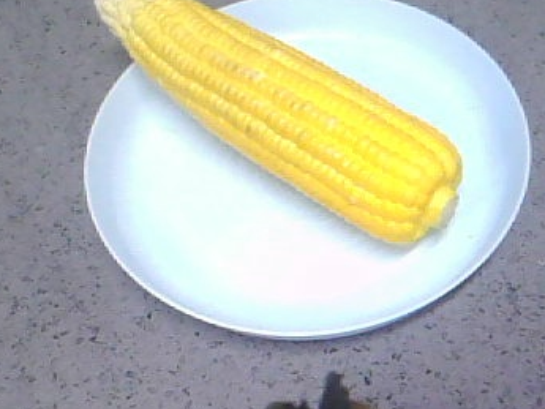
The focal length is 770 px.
Q: Check whether the width of the corn @ <373, 163> is under 90 mm.
A: yes
Q: Please determine how far apart the corn @ <373, 163> and the plate @ <233, 247> are. Reply in plain English.
A: Approximately 72 mm.
Q: distance camera the plate @ <233, 247>
Reply in plain English.
A: The camera is 316 mm from the plate @ <233, 247>.
